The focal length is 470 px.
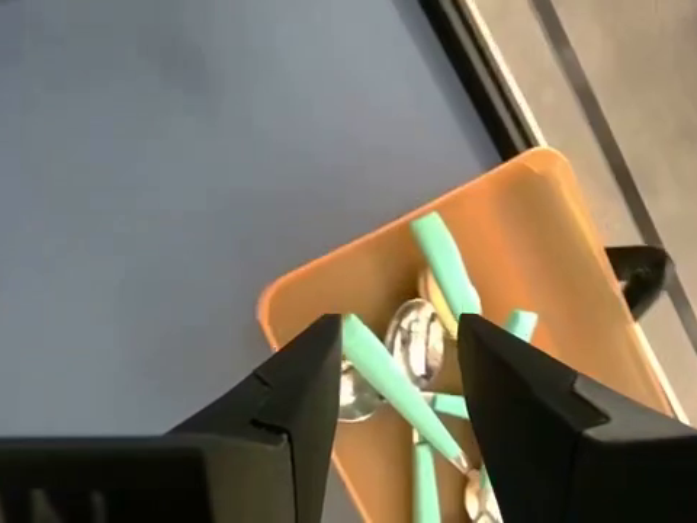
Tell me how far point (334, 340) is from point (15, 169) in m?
0.220

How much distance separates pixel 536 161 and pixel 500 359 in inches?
8.34

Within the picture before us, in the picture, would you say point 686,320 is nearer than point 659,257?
No

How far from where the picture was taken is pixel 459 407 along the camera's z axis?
0.283 metres

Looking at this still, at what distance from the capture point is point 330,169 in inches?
11.16

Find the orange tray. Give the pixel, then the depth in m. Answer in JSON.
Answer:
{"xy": [339, 284], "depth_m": 0.273}

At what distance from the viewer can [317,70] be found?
285 millimetres

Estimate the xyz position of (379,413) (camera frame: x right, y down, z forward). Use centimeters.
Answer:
(1.9, 8.9, 27.8)

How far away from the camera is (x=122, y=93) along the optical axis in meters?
0.249

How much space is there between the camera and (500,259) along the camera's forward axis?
12.31 inches

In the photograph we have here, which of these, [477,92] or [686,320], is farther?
[686,320]

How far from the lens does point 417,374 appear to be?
267mm

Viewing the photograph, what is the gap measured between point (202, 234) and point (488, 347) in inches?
7.96

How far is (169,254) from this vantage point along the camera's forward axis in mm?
251

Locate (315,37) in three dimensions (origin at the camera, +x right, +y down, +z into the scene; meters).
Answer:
(-0.020, -0.136, 0.286)

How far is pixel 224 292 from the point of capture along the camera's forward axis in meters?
0.259

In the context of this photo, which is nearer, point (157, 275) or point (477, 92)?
point (157, 275)

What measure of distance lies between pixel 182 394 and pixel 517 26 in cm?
154.8
